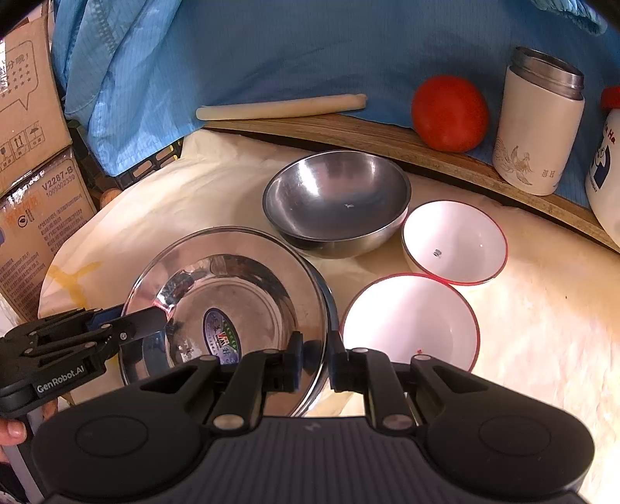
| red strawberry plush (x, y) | no red strawberry plush visible |
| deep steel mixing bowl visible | true |
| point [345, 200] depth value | 0.263 meters |
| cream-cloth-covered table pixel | [543, 330] |
